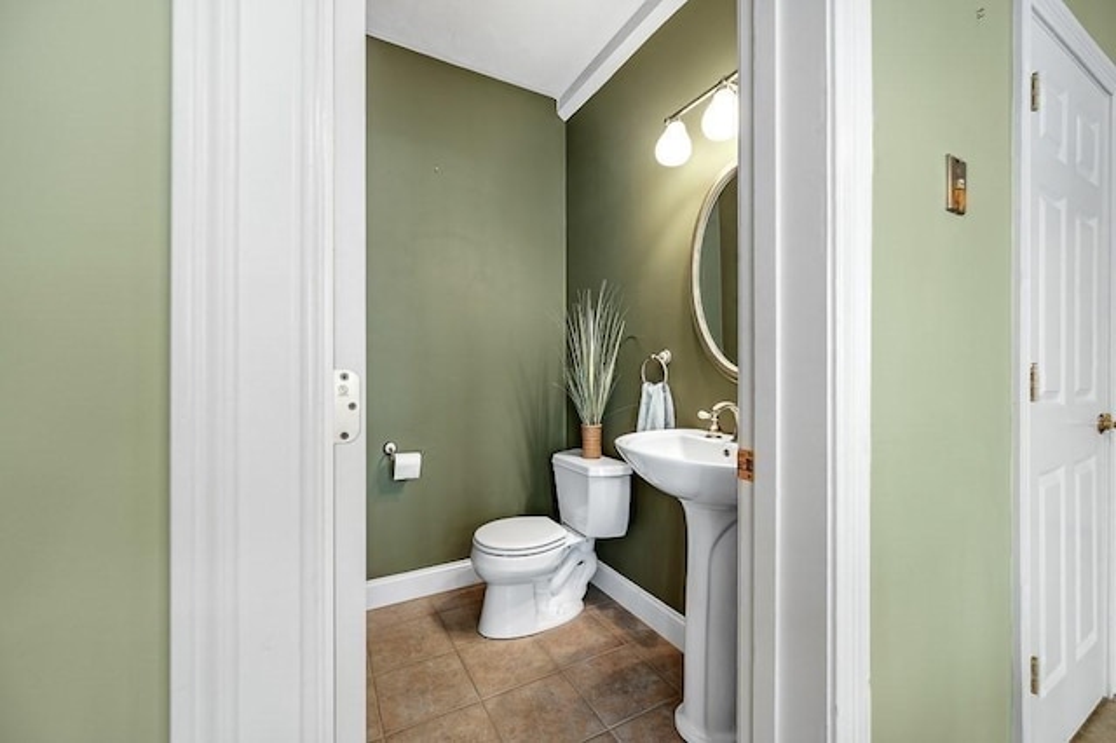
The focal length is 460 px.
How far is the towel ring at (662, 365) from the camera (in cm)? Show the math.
Endpoints: (662, 349), (662, 383)
Actual span ≈ 14.1 cm
Span in the image = 383 − 349 = 34 px
Distance = focal length × actual span ÷ span in the image = 460 × 14.1 ÷ 34 = 190.8 cm
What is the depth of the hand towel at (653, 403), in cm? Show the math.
Endpoints: (655, 382), (655, 430)
Actual span ≈ 19.4 cm
Span in the image = 430 − 382 = 48 px
Distance = focal length × actual span ÷ span in the image = 460 × 19.4 ÷ 48 = 185.9 cm
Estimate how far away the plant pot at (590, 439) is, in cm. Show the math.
Endpoints: (591, 424), (591, 459)
Actual span ≈ 15.9 cm
Span in the image = 459 − 424 = 35 px
Distance = focal length × actual span ÷ span in the image = 460 × 15.9 ÷ 35 = 209.0 cm
